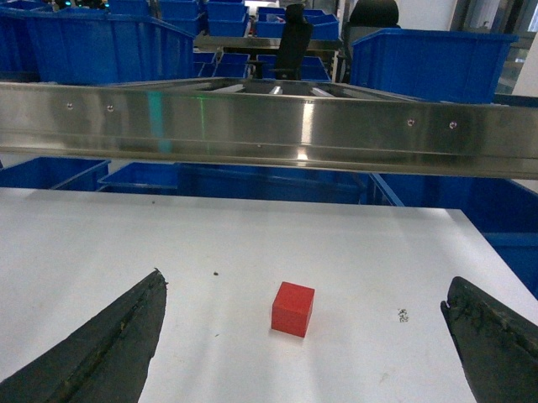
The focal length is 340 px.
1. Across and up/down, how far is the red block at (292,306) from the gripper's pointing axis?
right: 0.1 inches and down: 6.9 inches
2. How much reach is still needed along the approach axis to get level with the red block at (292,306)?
6.2 inches
